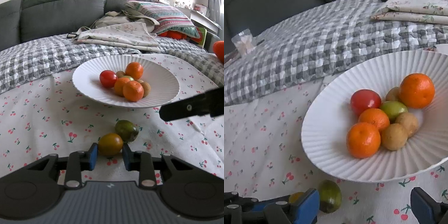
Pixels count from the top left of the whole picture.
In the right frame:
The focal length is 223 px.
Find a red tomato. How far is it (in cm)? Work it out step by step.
Pixel: (365, 102)
Opposite edges: (351, 106), (378, 94)
Apparent size = √((378 − 351)² + (106 − 94)²) = 30 px
Real size ≈ 3.6 cm
Distance from the camera = focal length × real size / apparent size = 223 × 3.6 / 30 = 26.8 cm
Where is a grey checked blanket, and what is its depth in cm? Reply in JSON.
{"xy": [320, 46], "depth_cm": 41.6}
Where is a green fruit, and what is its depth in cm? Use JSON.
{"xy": [330, 196], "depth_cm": 20.9}
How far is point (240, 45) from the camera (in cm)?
60.7
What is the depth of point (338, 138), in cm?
25.7
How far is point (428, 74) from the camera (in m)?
0.274
